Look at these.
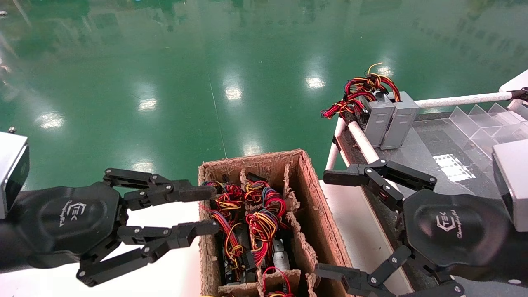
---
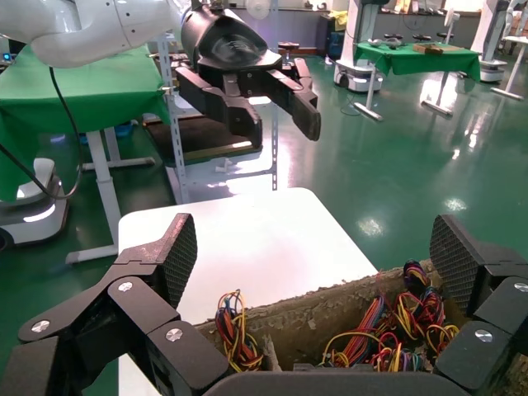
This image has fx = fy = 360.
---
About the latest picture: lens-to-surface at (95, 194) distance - 8 feet
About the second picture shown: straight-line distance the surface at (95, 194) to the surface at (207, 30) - 7 feet
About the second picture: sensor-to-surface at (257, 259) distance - 3 feet
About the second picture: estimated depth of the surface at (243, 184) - 7 feet
